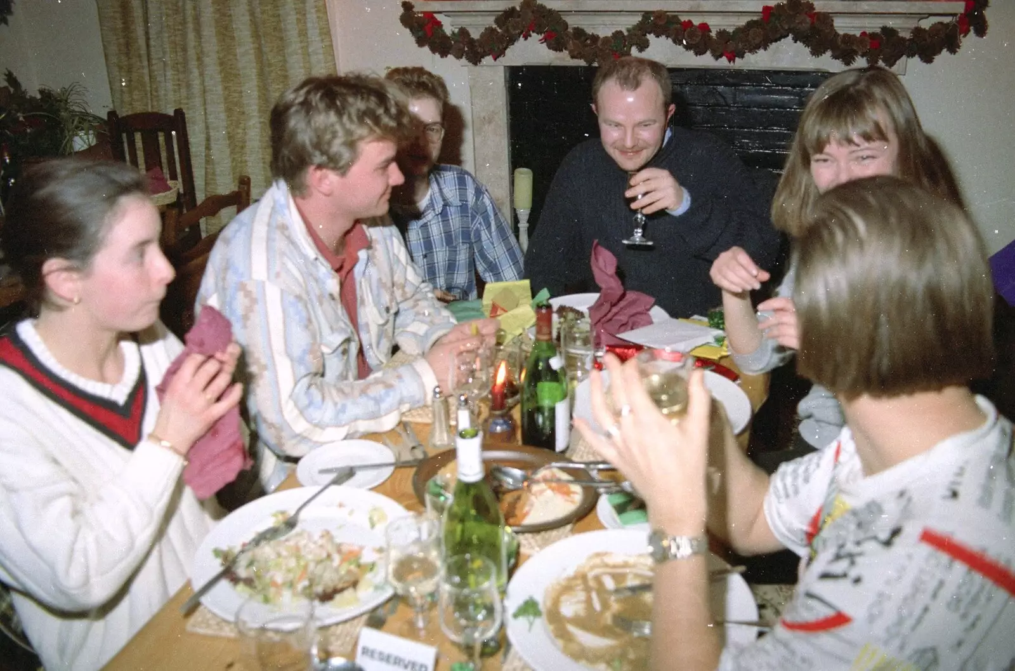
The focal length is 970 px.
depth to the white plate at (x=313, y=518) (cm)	133
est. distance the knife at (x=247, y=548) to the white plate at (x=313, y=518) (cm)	11
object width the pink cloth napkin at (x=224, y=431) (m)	0.11
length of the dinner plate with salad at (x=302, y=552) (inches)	11
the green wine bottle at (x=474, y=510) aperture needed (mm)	68
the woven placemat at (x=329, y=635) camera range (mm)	1135
